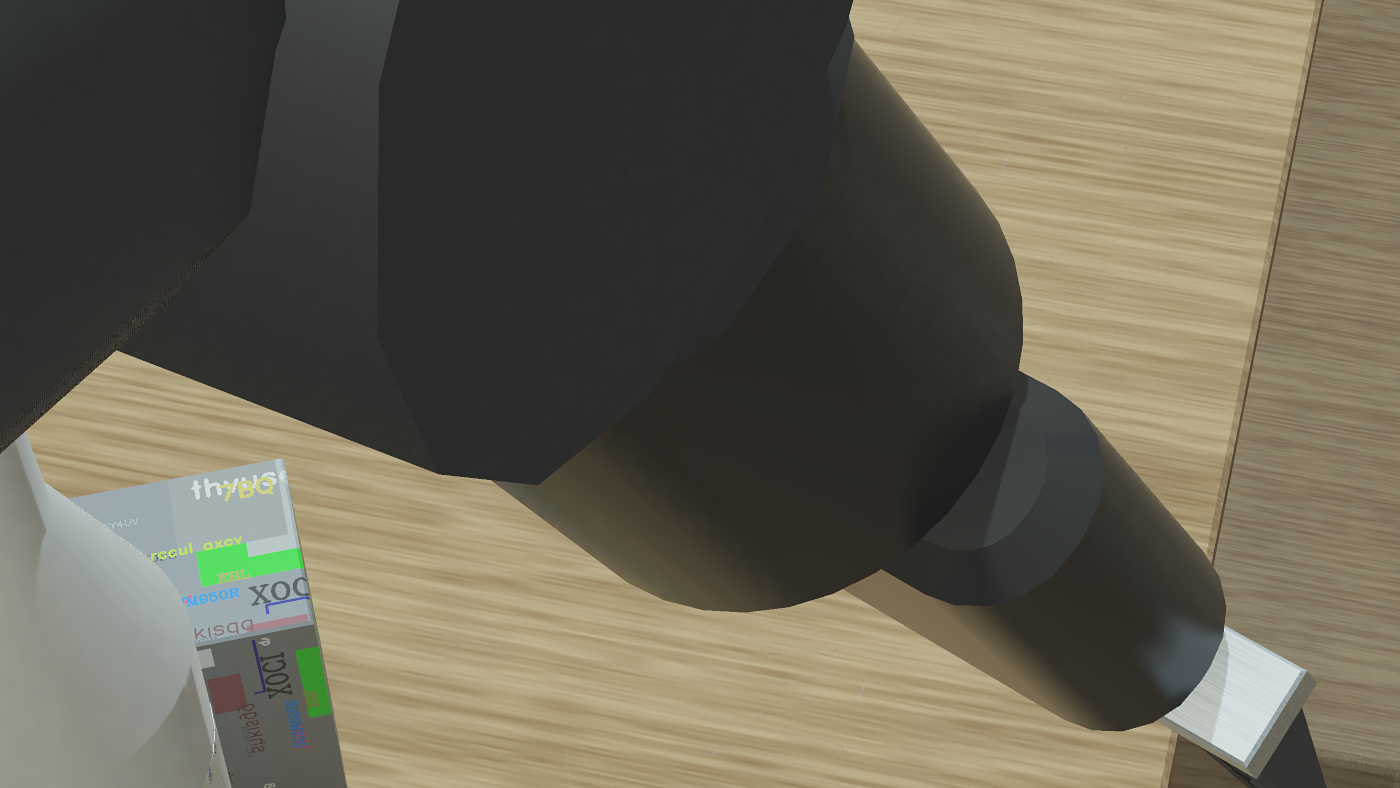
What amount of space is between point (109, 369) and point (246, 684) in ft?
0.66

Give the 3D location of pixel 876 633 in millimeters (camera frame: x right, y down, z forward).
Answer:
(51, 70, 957)

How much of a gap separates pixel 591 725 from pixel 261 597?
0.417 ft

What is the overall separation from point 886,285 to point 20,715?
1.307ft

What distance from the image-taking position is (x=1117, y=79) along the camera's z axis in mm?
1102

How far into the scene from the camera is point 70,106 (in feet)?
0.64

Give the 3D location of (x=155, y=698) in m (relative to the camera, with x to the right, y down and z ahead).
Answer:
(-0.119, 0.066, 0.716)

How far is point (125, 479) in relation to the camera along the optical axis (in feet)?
3.29

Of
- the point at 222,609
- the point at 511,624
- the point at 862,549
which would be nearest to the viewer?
the point at 862,549

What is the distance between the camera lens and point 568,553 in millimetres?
980

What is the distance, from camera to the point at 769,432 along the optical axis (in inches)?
13.41

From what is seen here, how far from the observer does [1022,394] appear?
0.38 meters

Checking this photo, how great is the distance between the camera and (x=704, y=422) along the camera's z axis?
1.095 ft

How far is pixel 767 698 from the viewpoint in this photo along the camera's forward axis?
0.94 metres

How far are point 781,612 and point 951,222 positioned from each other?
0.61 metres

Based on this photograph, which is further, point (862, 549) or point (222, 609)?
point (222, 609)

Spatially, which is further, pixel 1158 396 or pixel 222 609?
pixel 1158 396

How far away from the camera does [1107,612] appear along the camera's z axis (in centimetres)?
38.7

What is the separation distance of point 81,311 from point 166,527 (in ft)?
2.21

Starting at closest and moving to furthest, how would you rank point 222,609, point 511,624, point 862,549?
point 862,549 → point 222,609 → point 511,624

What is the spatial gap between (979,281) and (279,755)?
55.4 cm

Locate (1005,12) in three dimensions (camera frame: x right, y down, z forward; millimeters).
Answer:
(105, -131, 1125)
